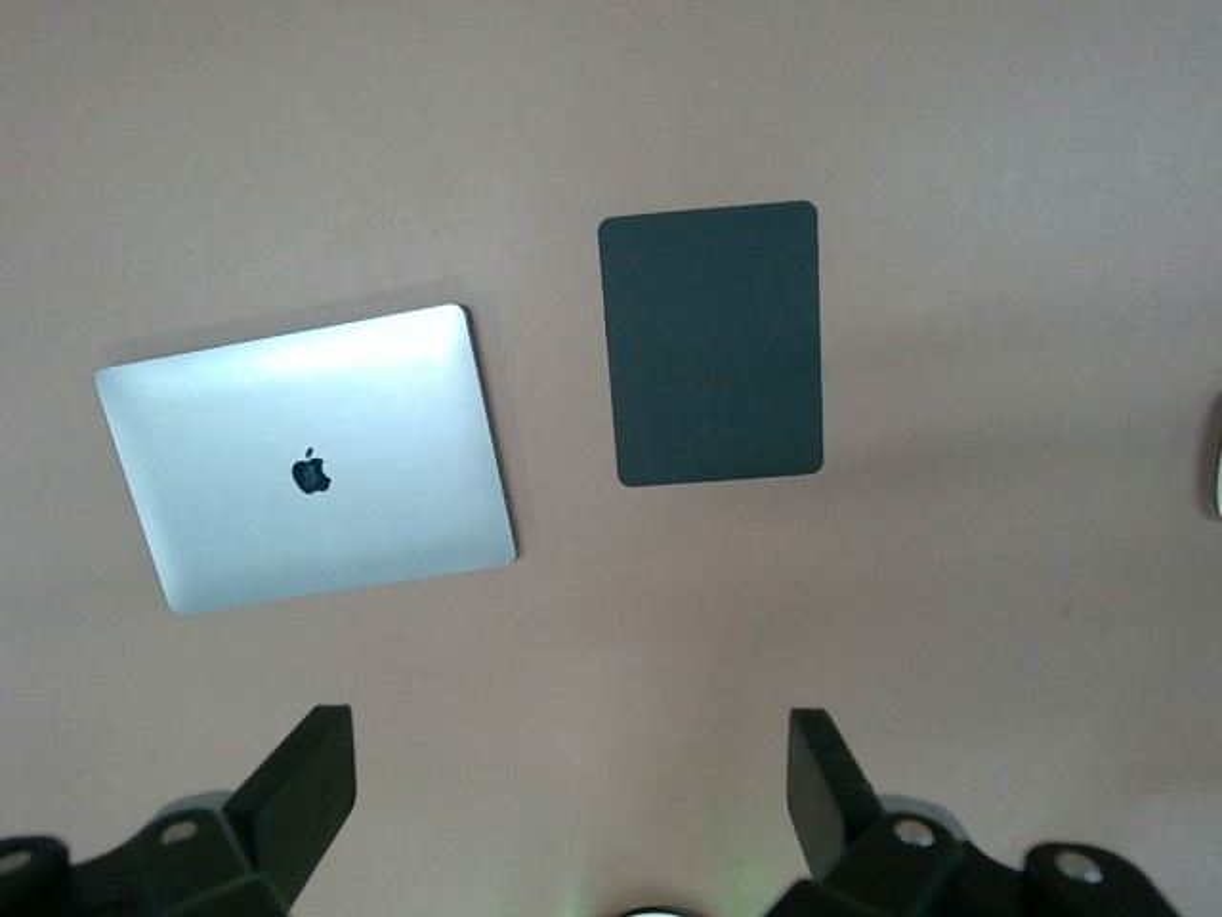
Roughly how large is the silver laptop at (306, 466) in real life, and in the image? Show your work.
Physical size ~ 30.5 cm
Edges: (135, 498), (490, 432)
Apparent size = sqrt((490 - 135)**2 + (498 - 432)**2) = 361 px
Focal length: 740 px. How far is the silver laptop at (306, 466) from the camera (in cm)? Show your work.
Depth = focal length * physical size / apparent size = 740 * 30.5 / 361 = 62.5 cm
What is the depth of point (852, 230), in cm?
55.4
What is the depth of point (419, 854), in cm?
68.4
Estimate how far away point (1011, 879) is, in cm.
10.2
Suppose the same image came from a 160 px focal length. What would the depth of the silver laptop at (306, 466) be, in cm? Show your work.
Depth = focal length * physical size / apparent size = 160 * 30.5 / 361 = 13.5 cm
